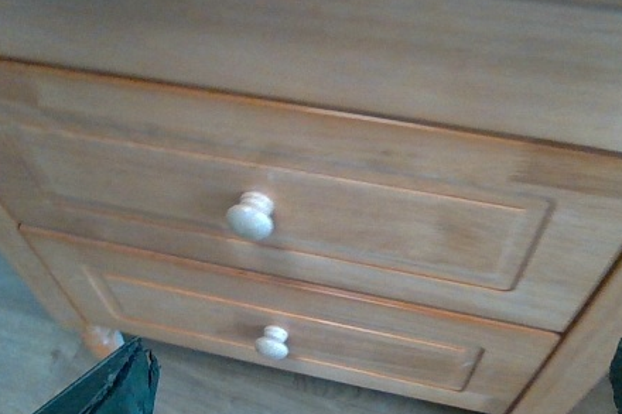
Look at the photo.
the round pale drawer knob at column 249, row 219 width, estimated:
2.3 centimetres.
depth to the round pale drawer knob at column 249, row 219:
28.9 centimetres.
